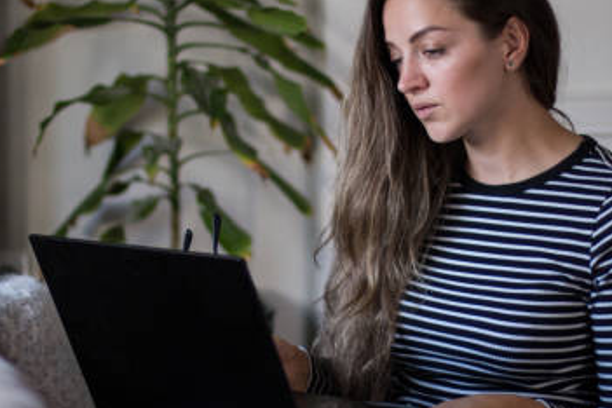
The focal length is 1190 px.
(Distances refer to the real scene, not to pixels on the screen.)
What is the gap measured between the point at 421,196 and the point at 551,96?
0.22 meters

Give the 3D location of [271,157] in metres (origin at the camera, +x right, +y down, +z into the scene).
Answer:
(-0.08, -0.11, 2.81)

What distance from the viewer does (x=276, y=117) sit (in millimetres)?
2776

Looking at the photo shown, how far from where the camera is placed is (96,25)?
2.51 meters

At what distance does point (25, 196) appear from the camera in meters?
2.70

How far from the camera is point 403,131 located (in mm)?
1636

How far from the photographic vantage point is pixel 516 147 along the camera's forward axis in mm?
1528

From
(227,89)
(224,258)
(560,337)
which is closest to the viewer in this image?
(224,258)

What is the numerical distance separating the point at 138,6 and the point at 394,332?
1.17 meters

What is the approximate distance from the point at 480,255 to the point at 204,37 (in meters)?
1.37

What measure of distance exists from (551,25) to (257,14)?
0.97 metres

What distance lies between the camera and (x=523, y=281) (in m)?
1.46

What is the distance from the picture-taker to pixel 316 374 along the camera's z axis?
1.61 meters

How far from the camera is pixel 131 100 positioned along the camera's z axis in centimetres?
246

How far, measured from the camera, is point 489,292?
148 centimetres

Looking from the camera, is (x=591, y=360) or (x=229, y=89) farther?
(x=229, y=89)

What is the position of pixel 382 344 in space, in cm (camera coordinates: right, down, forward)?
(10, 18, 156)

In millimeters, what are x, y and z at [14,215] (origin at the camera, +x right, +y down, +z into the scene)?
(-659, 25, 2709)

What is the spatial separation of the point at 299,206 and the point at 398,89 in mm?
1029

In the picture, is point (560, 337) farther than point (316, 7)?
No

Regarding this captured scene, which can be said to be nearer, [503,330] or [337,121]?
[503,330]

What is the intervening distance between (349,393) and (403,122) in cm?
37

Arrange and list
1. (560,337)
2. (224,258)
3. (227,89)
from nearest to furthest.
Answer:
1. (224,258)
2. (560,337)
3. (227,89)
